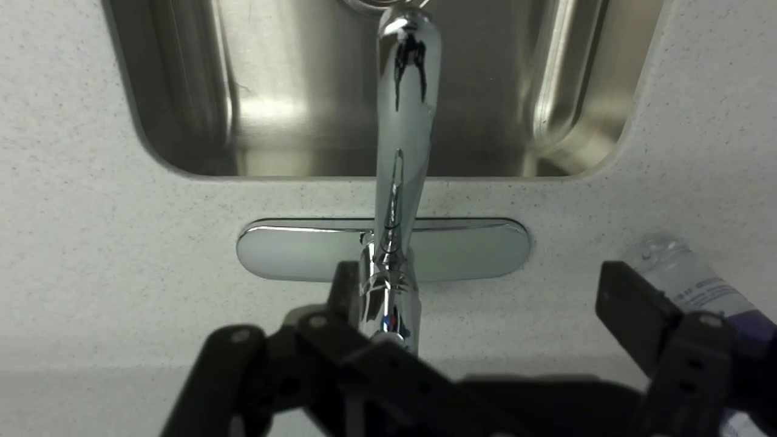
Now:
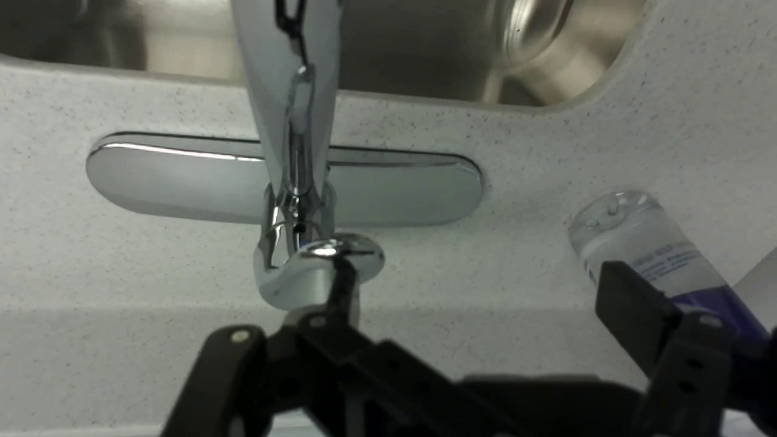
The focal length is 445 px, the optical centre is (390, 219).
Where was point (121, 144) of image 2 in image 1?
[261, 226]
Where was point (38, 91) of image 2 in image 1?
[213, 195]
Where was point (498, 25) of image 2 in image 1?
[527, 119]
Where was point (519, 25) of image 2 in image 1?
[544, 118]
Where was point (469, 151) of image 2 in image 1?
[514, 214]
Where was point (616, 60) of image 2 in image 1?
[621, 136]
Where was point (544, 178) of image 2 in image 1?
[580, 232]
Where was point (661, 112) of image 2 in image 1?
[668, 171]
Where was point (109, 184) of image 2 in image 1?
[250, 257]
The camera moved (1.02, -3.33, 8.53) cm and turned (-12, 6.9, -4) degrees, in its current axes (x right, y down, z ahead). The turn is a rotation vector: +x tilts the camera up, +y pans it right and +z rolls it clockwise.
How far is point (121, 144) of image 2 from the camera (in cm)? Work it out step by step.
Match in image 1: (261, 226)
Lens distortion: small
Corrected for the turn = (261, 226) rotated by (12, -6.9, 4) degrees = (200, 118)
Parallax in x = 200 − 121 = 79 px
Pixels from centre = 200 − 390 = -190 px
Depth = (focal length × move right − pixels from centre × move ahead) / parallax = (445 × 1.02 − (-190) × 8.53) / 79 = (453.9 − (-1620.7)) / 79 = 2074.6 / 79 = 26.3 cm
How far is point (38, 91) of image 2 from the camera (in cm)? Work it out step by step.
Match in image 1: (213, 195)
Lens distortion: small
Corrected for the turn = (213, 195) rotated by (12, -6.9, 4) degrees = (145, 79)
Parallax in x = 145 − 38 = 107 px
Pixels from centre = 145 − 390 = -245 px
Depth = (focal length × move right − pixels from centre × move ahead) / parallax = (445 × 1.02 − (-245) × 8.53) / 107 = (453.9 − (-2089.85)) / 107 = 2543.75 / 107 = 23.8 cm
